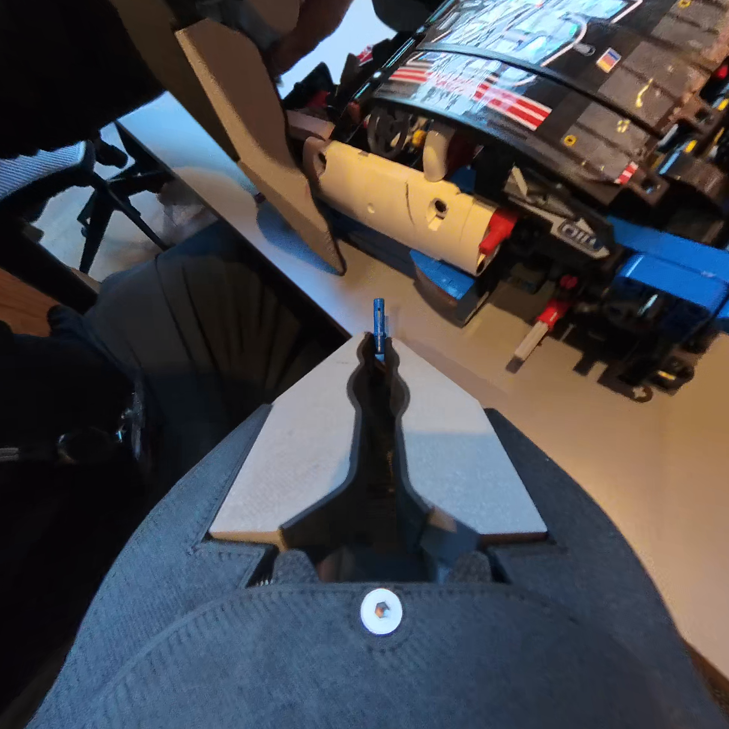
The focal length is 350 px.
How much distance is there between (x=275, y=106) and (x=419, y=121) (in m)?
0.06

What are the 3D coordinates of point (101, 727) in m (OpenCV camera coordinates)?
(-0.030, 0.042, 0.040)

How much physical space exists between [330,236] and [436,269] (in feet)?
0.19

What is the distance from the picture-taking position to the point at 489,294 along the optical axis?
0.15 meters

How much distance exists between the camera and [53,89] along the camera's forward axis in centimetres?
22.6

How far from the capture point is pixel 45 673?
0.22 m

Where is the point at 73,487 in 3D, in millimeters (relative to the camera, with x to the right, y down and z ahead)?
(-217, 93, 269)

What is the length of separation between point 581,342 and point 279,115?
0.493 ft

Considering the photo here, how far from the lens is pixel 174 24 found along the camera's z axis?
0.13 metres

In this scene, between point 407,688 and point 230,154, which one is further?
point 230,154

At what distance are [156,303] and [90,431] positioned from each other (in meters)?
0.17

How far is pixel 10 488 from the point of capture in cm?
23.6

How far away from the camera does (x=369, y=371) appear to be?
0.427 ft

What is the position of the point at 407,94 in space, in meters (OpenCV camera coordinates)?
(0.014, -0.084, 0.109)

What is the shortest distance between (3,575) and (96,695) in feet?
0.87

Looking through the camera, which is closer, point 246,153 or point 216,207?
point 246,153

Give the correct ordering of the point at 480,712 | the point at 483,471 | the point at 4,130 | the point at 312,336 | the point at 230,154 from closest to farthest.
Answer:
the point at 480,712, the point at 483,471, the point at 230,154, the point at 4,130, the point at 312,336

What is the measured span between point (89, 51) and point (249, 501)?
0.934 feet

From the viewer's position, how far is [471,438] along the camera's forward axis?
0.275 ft

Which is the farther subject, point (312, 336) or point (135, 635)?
point (312, 336)

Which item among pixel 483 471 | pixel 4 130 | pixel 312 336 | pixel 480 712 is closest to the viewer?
pixel 480 712

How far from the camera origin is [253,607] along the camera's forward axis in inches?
1.97

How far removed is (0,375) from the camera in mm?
277
